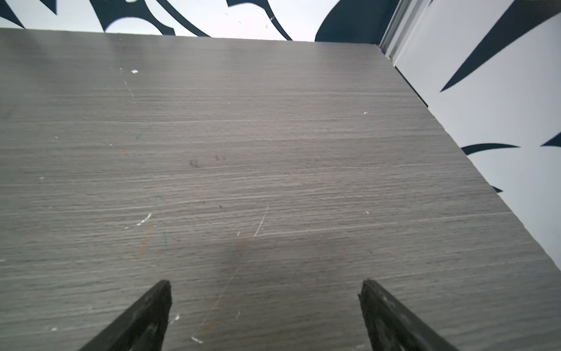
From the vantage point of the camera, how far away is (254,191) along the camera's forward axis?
17.8 centimetres

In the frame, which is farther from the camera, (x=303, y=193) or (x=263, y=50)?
(x=263, y=50)

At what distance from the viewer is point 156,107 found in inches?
9.12

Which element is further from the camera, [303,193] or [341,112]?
[341,112]

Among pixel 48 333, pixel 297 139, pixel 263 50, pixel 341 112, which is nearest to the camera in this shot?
pixel 48 333

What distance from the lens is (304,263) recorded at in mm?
147

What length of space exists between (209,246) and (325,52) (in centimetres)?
34.9

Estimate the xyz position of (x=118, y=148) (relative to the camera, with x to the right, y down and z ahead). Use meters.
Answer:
(-0.147, -0.027, 0.194)

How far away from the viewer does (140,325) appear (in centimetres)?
7.1

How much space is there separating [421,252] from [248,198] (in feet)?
0.49

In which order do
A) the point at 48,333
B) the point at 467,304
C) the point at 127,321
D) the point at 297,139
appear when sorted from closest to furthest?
the point at 127,321 < the point at 48,333 < the point at 467,304 < the point at 297,139

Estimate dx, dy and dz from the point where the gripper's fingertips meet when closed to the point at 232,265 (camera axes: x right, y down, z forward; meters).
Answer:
(-0.024, 0.009, 0.048)

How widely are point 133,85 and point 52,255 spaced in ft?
0.65

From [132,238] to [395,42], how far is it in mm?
511

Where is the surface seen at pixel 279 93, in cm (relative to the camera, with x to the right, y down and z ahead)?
(1.6, -10.7, 26.7)

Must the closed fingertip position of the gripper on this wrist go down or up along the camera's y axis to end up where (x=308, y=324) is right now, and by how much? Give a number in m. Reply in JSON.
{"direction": "down", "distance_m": 0.038}

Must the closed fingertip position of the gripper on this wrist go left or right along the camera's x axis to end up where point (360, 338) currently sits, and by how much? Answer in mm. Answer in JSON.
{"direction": "right", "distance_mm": 60}

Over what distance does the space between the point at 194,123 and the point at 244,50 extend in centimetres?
17.9

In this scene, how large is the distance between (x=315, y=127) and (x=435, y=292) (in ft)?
0.57

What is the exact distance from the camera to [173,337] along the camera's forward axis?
118 mm

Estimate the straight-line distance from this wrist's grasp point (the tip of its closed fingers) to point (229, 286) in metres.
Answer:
0.05

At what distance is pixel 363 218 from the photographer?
0.17 m

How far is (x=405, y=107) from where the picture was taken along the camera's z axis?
0.27 metres

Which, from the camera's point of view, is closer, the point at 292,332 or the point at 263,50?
the point at 292,332

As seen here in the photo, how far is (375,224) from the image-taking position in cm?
16.9

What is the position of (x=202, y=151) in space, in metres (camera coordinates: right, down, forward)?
(-0.066, -0.025, 0.199)

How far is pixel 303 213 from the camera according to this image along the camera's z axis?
170 millimetres
